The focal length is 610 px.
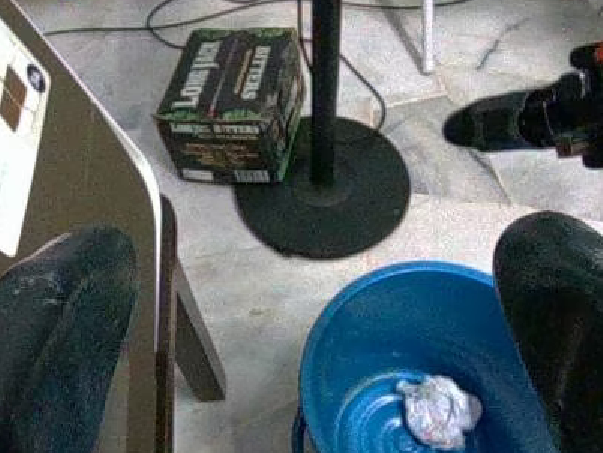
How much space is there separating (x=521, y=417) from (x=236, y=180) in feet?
1.772

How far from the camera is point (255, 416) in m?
0.819

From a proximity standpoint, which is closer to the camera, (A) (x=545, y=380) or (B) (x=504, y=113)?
(A) (x=545, y=380)

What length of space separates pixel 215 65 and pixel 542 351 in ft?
3.081

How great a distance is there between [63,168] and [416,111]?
914 millimetres

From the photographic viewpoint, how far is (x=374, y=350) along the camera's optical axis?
2.585 ft

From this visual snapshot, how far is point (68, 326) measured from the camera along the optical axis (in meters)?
0.069

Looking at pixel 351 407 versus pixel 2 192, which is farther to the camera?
pixel 351 407

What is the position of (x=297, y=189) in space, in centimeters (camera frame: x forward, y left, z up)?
(98.5, 0.7, 5.9)

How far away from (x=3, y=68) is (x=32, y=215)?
60mm

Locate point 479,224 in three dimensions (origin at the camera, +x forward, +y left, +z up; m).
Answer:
(0.974, -0.279, 0.004)

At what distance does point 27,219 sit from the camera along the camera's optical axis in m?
0.221

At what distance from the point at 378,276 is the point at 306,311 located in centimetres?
25.9

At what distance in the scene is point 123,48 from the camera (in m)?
1.183

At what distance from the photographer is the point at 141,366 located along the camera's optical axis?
0.288 meters

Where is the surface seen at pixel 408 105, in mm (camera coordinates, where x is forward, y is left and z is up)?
(1105, -192, 217)

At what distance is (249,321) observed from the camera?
88.7 cm

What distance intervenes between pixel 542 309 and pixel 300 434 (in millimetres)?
692

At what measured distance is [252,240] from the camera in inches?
37.66

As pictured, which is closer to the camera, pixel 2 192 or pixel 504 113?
pixel 2 192

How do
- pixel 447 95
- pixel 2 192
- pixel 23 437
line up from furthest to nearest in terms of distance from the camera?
pixel 447 95
pixel 2 192
pixel 23 437

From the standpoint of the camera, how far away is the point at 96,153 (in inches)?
11.46

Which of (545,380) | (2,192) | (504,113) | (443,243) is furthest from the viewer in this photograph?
(443,243)
